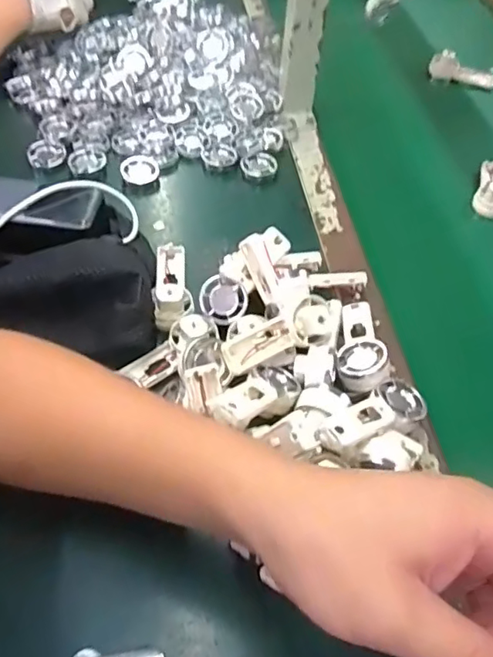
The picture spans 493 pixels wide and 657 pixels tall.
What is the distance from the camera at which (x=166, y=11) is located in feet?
2.46

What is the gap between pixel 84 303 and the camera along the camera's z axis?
0.42m

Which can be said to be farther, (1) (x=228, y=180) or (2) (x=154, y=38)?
(2) (x=154, y=38)

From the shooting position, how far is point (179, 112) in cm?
64.7

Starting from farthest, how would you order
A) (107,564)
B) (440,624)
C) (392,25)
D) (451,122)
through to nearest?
(392,25) > (451,122) > (107,564) > (440,624)

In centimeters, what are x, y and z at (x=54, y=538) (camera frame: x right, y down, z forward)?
(-13.1, 14.4, 37.1)

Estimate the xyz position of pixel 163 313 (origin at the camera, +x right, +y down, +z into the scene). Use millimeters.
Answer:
(-69, -11, 461)

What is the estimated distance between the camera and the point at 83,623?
0.33 meters

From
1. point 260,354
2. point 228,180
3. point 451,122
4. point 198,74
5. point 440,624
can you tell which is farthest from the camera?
point 451,122

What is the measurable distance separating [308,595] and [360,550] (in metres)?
0.03

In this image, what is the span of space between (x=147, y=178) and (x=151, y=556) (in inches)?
15.10

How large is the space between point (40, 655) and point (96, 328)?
0.715 ft

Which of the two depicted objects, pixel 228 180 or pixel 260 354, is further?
pixel 228 180

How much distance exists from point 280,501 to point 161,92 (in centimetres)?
54.7

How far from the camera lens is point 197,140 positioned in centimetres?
62.7

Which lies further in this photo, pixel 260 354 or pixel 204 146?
pixel 204 146

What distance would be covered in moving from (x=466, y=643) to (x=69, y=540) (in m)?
0.27

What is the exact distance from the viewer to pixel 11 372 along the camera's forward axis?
31.5 cm

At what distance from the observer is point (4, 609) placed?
341 mm

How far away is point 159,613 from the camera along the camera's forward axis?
0.33 m

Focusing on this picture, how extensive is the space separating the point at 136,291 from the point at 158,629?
0.23 metres

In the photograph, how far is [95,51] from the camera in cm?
68.5

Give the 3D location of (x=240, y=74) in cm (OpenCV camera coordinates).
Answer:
(-0.8, -30.7, 69.2)
